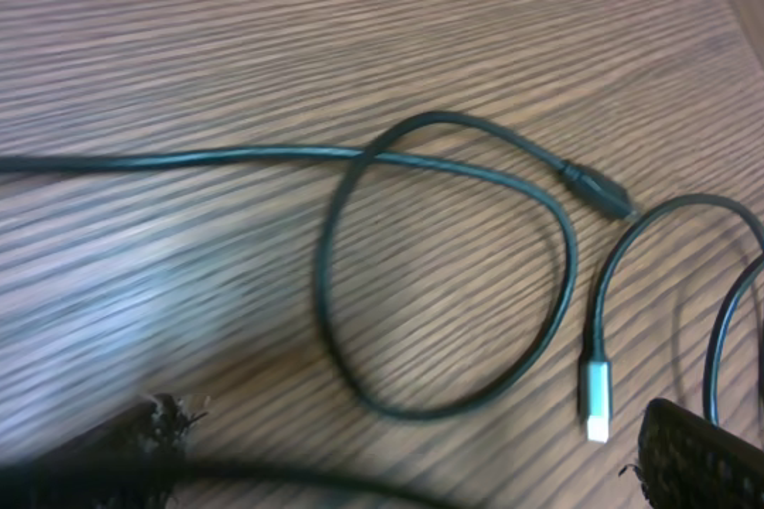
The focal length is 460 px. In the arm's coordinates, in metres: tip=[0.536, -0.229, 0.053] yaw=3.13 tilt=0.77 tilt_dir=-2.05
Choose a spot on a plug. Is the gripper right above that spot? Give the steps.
Plug: pixel (600, 191)
Where the gripper would land: (352, 401)
Error right in the image ~ 0.098 m
Error up in the image ~ 0.081 m
Image right, in the arm's axes = (cos(yaw), sin(yaw)) = (cos(3.13), sin(3.13)) = (-1.000, 0.012)
Image up, in the arm's axes = (-sin(yaw), cos(yaw)) = (-0.012, -1.000)
Move = error right * image right + error up * image up = 0.098 * (-1.000, 0.012) + 0.081 * (-0.012, -1.000) = (-0.099, -0.080) m
Goal = tip + move = (0.536, -0.229) + (-0.099, -0.080) = (0.437, -0.309) m
Length of the move = sqrt((-0.099)**2 + (-0.080)**2) = 0.127 m
Lined up (within 0.02 m)? 0.127 >= 0.02, so no
